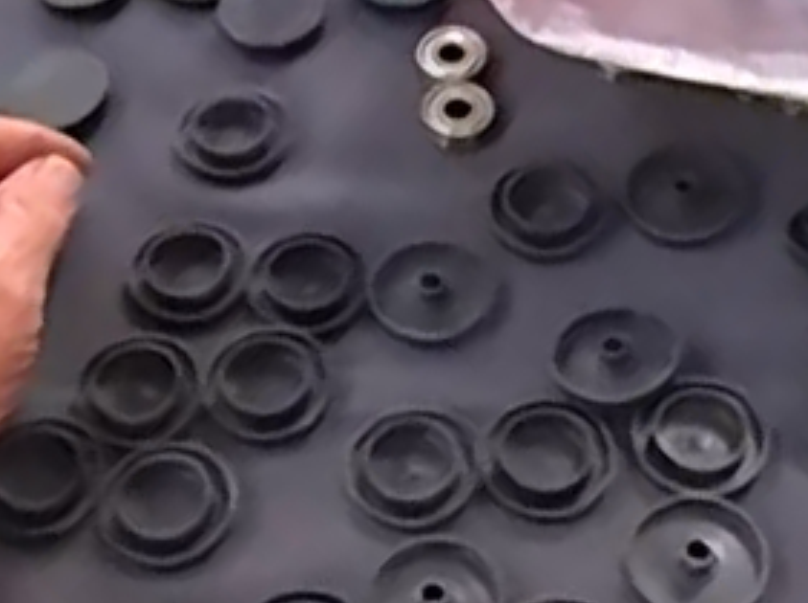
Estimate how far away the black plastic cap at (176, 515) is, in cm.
40.9
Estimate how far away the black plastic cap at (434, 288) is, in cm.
44.5
